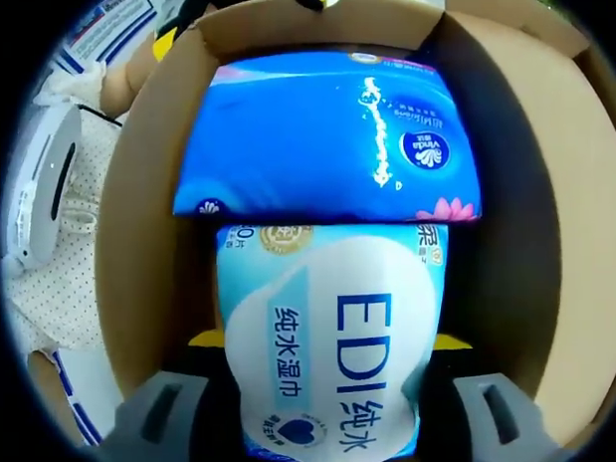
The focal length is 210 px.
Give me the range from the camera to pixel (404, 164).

Maybe 0.068 m.

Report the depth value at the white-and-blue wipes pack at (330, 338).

Around 0.060 m.

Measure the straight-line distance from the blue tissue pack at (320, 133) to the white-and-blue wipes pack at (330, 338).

Around 0.071 m.

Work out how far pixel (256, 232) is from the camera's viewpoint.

About 0.068 m.

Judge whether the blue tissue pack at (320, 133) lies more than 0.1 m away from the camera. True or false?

false

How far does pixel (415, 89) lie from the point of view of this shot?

It's about 0.073 m away.

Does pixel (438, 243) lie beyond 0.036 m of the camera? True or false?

true

